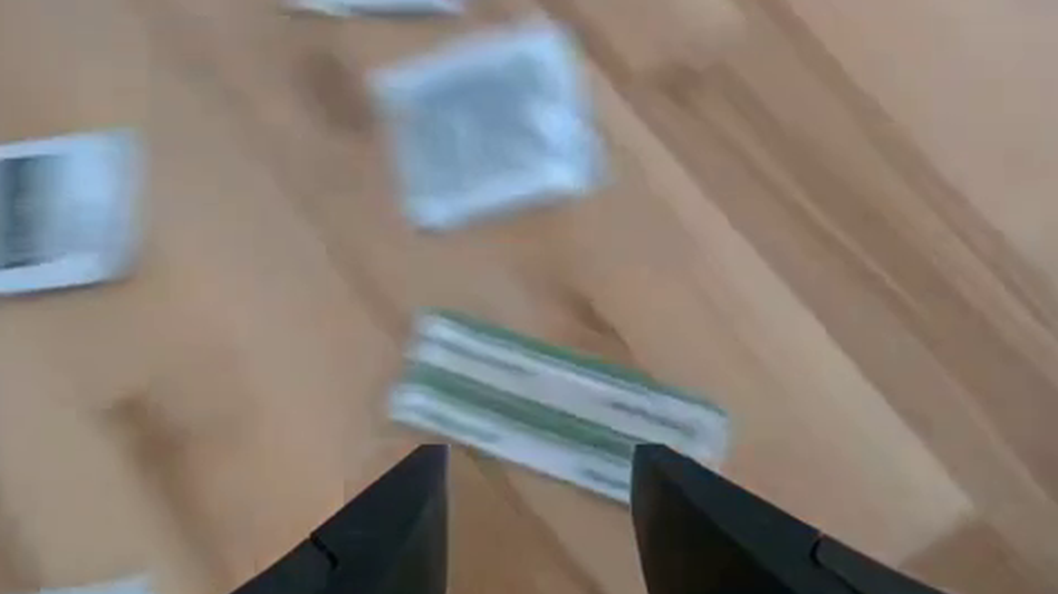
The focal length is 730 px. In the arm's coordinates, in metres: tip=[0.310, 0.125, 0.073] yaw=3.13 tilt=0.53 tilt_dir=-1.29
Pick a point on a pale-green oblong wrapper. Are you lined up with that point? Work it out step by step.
Pale-green oblong wrapper: pixel (556, 405)
Spot straight below the gripper: (575, 463)
Error right in the image ~ -0.005 m
Error up in the image ~ 0.016 m
Image right, in the arm's axes = (cos(yaw), sin(yaw)) = (cos(3.13), sin(3.13)) = (-1.000, 0.012)
Image up, in the arm's axes = (-sin(yaw), cos(yaw)) = (-0.012, -1.000)
Move = error right * image right + error up * image up = -0.005 * (-1.000, 0.012) + 0.016 * (-0.012, -1.000) = (0.005, -0.016) m
Goal = tip + move = (0.310, 0.125) + (0.005, -0.016) = (0.315, 0.109) m
Distance to move = sqrt(0.005**2 + (-0.016)**2) = 0.017 m
Lined up (within 0.02 m)? 0.017 < 0.02, so yes
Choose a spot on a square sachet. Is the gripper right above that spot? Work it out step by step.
Square sachet: pixel (487, 126)
Spot straight below the gripper: (575, 463)
Error right in the image ~ -0.025 m
Error up in the image ~ 0.100 m
Image right, in the arm's axes = (cos(yaw), sin(yaw)) = (cos(3.13), sin(3.13)) = (-1.000, 0.012)
Image up, in the arm's axes = (-sin(yaw), cos(yaw)) = (-0.012, -1.000)
Move = error right * image right + error up * image up = -0.025 * (-1.000, 0.012) + 0.100 * (-0.012, -1.000) = (0.024, -0.100) m
Goal = tip + move = (0.310, 0.125) + (0.024, -0.100) = (0.334, 0.025) m
Distance to move = sqrt(0.024**2 + (-0.100)**2) = 0.103 m
Lined up (within 0.02 m)? 0.103 >= 0.02, so no
